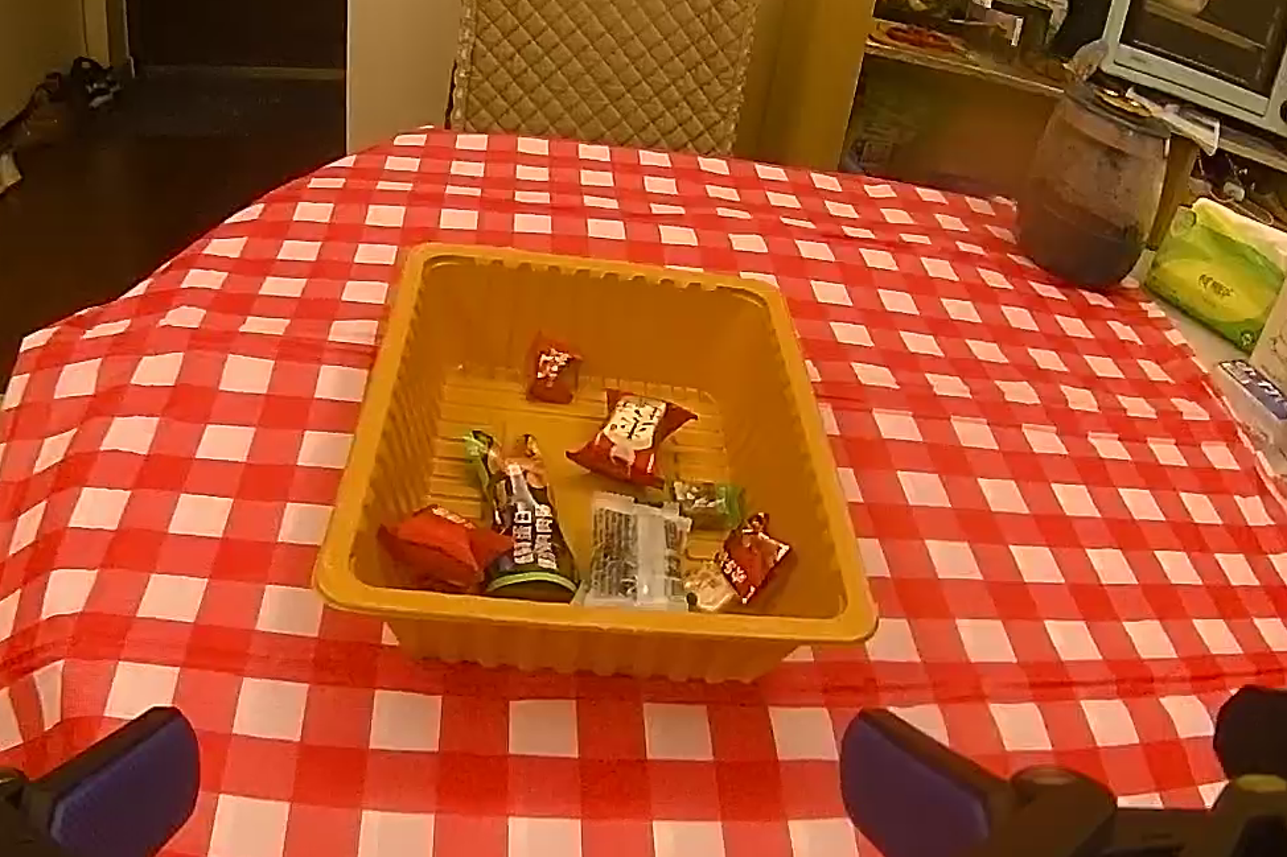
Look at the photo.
Taking depth into account, the packet at 638,425 and the yellow ribbed plastic tray at 712,342 are 100mm apart.
The z-distance from the camera to the yellow ribbed plastic tray at 712,342 is 570mm.
The camera sees the packet at 638,425 at a depth of 504mm.
The yellow ribbed plastic tray at 712,342 measures 216mm across.
